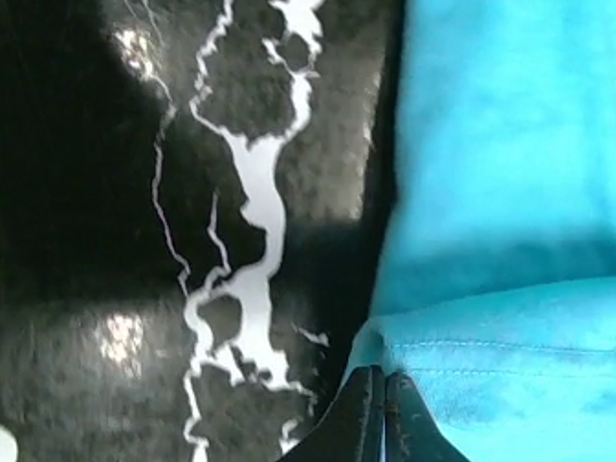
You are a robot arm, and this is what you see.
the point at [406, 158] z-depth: 15 cm.
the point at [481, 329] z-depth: 15 cm.
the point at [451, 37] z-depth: 15 cm.
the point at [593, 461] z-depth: 22 cm.
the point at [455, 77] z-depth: 15 cm.
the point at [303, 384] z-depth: 17 cm.
